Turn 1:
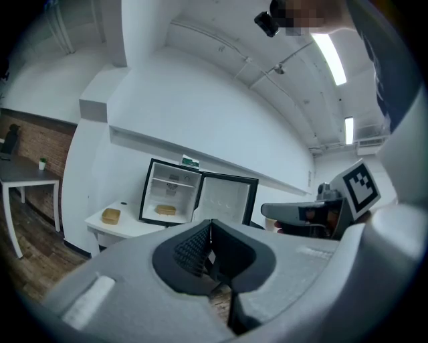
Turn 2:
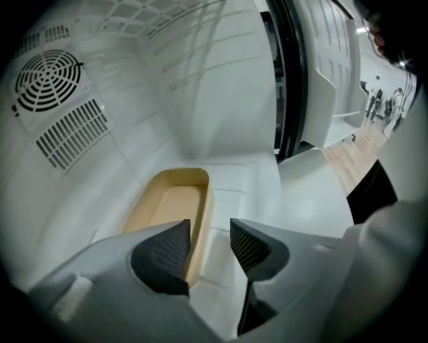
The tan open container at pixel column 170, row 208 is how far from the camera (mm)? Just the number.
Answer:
158
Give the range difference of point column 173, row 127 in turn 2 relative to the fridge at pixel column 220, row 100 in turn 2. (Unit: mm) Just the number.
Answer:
46
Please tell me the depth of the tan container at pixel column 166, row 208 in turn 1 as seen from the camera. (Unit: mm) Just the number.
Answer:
792
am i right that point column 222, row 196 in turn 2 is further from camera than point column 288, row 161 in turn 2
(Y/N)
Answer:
N
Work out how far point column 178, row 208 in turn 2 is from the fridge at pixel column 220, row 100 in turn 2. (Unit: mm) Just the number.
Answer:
204
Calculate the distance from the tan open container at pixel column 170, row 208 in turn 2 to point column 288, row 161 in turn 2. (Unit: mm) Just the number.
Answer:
269
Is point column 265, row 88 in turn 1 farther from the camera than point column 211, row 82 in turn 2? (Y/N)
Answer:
Y
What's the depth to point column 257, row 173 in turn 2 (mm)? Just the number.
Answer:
180
